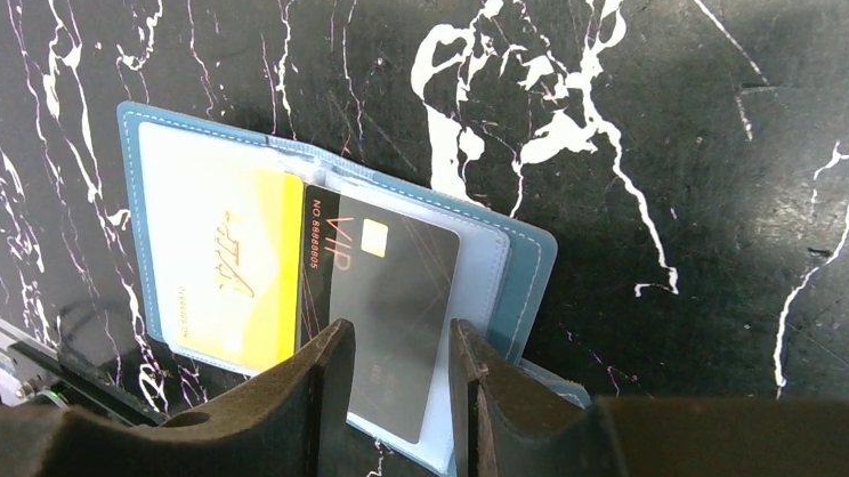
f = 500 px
How far does the TCP still need to travel forward to reach the level of the card holder at pixel 509,250?
0.8 centimeters
How far ahead of your fingertips is the dark card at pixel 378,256, counting only the way the gripper faces?
2.1 centimeters
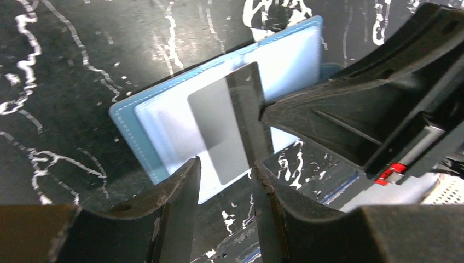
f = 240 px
How far does the TCP still need to travel forward to reach the level of the light blue folding card holder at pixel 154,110?
1.7 centimeters
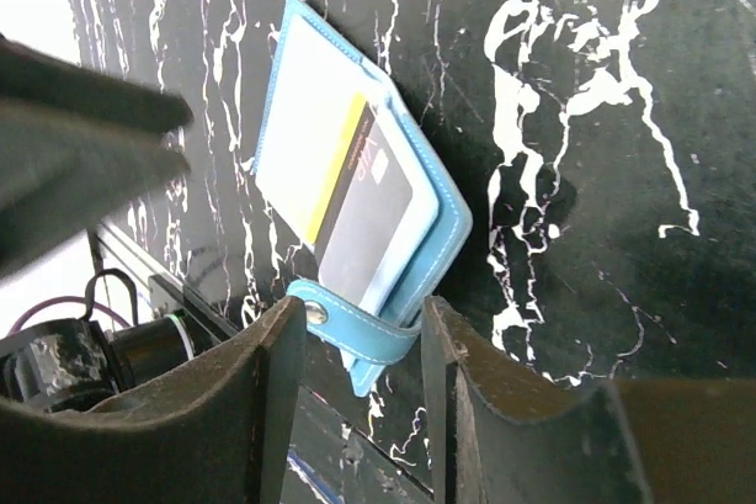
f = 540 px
How far does the TCP still need to travel forward to reach the level of the card holder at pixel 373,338?
1.0 centimeters
